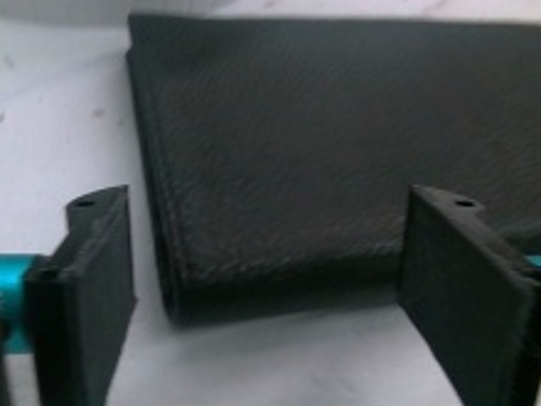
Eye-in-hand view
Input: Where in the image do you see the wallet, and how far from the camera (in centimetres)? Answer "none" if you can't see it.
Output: (438, 148), 15.2 cm
